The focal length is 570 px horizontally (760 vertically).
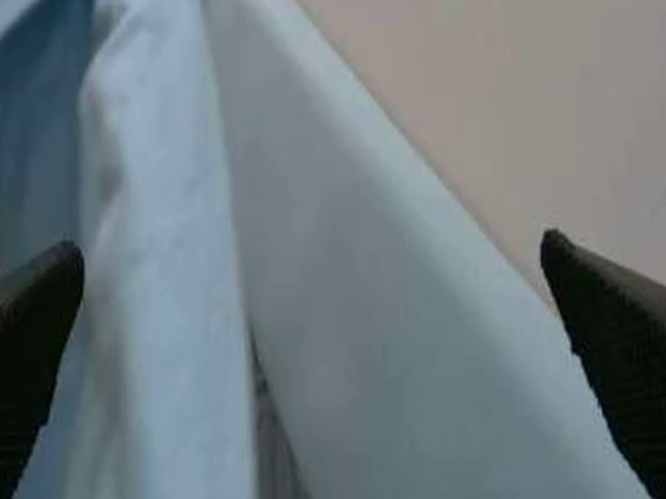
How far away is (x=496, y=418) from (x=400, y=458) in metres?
0.147

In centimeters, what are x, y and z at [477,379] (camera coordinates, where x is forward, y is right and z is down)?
(66.1, 16.1, 11.1)

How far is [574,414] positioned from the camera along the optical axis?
586mm

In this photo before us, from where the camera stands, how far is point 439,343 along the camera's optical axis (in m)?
0.717

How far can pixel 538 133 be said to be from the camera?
2.272ft

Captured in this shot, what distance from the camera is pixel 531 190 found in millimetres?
691

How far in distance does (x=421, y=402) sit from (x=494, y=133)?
0.885 feet

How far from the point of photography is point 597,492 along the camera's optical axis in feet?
1.786

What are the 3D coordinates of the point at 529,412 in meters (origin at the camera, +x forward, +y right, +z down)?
(0.607, 0.201, 0.127)

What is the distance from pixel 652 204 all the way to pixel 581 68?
0.462 feet

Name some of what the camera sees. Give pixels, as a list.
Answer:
- shirt (150,418)

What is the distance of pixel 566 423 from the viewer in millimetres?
585

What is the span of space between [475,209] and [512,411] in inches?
8.37

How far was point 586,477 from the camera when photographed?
55.6cm

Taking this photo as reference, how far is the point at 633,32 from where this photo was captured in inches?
24.38
